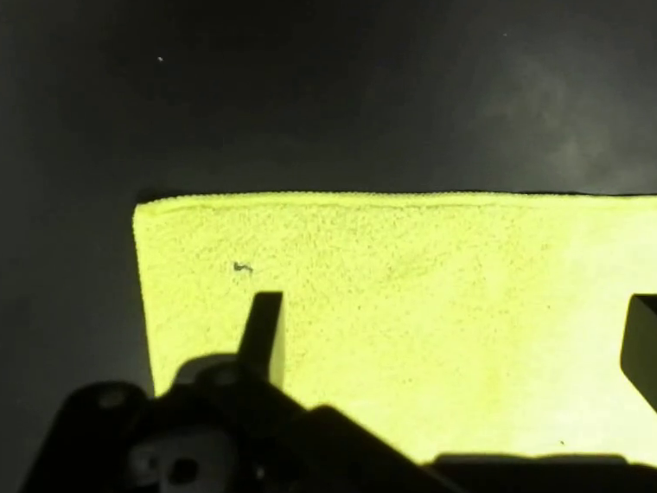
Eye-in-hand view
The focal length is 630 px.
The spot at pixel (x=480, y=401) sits 34.9 cm from the camera.
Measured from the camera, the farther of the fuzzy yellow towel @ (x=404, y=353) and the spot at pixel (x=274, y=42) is the fuzzy yellow towel @ (x=404, y=353).
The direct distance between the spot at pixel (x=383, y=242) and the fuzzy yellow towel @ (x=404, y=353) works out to 6.6 cm.
